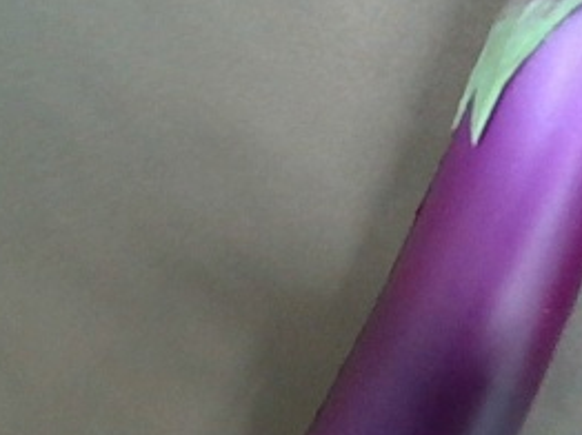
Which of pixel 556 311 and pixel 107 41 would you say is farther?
pixel 107 41

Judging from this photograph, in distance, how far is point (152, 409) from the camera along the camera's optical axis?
0.20 meters

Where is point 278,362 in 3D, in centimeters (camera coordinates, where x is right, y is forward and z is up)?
(-0.2, 19.6, -3.3)

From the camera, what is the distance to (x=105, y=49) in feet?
0.63

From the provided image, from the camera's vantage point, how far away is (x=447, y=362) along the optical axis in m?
0.15

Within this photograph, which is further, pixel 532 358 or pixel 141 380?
pixel 141 380

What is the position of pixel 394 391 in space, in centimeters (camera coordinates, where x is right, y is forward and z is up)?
(1.9, 15.7, -3.2)

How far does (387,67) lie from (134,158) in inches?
2.32

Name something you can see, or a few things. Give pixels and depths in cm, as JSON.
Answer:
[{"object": "eggplant", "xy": [447, 387], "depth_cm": 15.3}]

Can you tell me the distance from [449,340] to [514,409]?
0.76 inches

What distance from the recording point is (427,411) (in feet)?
0.51

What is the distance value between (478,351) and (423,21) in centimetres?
7.2

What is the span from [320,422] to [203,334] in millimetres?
40

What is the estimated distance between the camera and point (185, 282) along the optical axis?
0.20m

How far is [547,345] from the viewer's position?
15.6cm

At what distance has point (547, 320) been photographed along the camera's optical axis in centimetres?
15.3

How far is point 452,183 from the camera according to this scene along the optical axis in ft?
0.52
